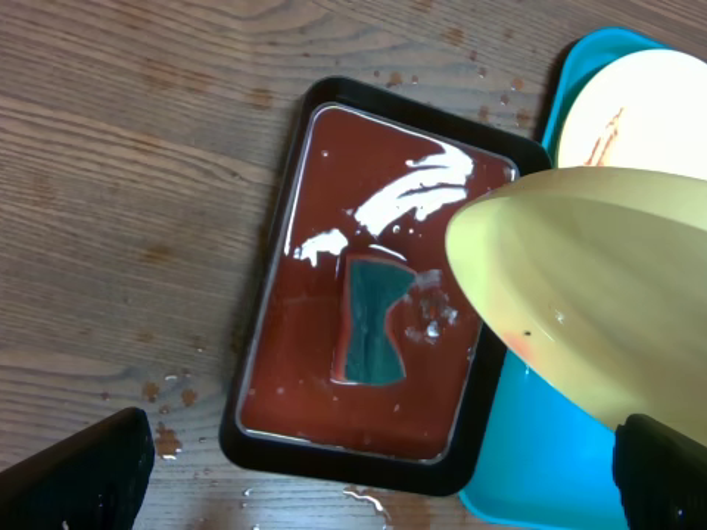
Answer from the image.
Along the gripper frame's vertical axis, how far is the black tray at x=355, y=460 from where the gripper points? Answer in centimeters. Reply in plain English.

Move the gripper 22.6cm down.

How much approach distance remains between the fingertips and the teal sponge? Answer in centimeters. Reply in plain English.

About 22.4cm, forward only.

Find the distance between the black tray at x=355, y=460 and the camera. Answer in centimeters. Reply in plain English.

It's about 37.0cm away.

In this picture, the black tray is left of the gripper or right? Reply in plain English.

The black tray? left.

